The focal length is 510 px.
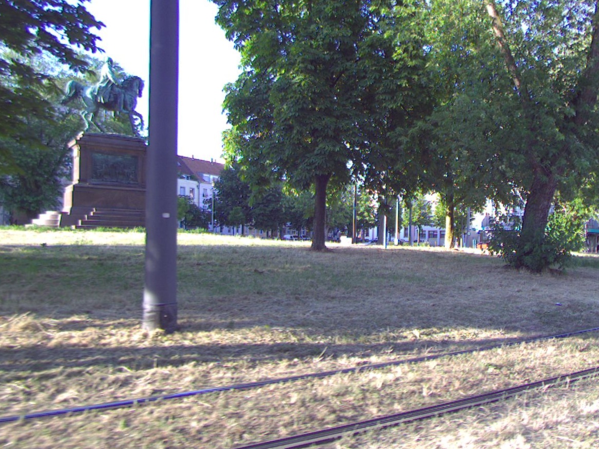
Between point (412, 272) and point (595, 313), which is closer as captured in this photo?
point (595, 313)

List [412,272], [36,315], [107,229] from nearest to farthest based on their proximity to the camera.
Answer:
[36,315], [412,272], [107,229]

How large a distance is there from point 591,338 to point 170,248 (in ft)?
20.9

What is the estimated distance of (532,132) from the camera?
14091 mm

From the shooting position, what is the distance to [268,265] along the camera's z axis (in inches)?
563

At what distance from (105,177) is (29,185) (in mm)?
23094

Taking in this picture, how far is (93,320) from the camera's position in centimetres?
717

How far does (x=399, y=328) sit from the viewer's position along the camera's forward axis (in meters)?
7.69

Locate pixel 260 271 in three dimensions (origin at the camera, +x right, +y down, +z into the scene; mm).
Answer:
(-944, 1144, 12906)

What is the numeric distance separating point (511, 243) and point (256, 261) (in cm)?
822

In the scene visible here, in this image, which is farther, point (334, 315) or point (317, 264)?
point (317, 264)

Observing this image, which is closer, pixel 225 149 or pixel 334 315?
pixel 334 315

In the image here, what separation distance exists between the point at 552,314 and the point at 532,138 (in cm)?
920

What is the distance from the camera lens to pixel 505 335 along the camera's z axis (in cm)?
761

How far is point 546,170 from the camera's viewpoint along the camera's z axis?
15.6 m

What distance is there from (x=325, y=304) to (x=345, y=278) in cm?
329

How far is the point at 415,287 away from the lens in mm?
11144

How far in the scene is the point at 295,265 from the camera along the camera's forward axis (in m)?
14.7

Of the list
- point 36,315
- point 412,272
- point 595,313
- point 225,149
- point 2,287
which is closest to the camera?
point 36,315

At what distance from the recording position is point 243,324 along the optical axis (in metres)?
7.34

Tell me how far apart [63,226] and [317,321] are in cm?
2451

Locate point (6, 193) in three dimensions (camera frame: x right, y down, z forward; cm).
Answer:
(-2763, -284, 5139)

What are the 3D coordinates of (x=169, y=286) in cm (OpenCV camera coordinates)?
(-167, 77, 680)
